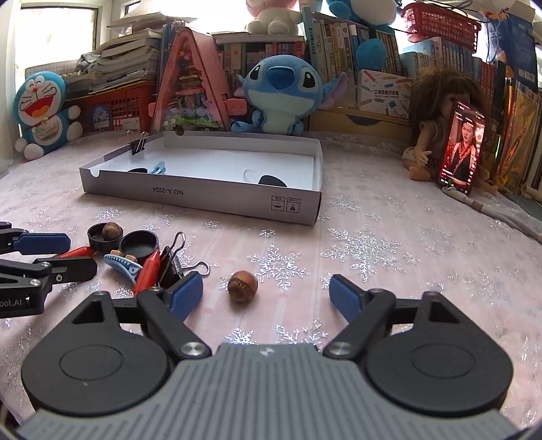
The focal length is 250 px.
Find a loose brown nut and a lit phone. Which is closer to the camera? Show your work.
Loose brown nut: at (242, 286), depth ≈ 15.4 cm
Lit phone: at (461, 149), depth ≈ 33.3 cm
Comparison: 15.4 < 33.3
Closer to the camera: loose brown nut
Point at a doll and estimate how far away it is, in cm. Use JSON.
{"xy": [437, 135], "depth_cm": 38.4}
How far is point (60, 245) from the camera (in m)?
0.165
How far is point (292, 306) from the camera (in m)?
0.156
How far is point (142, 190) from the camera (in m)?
0.252
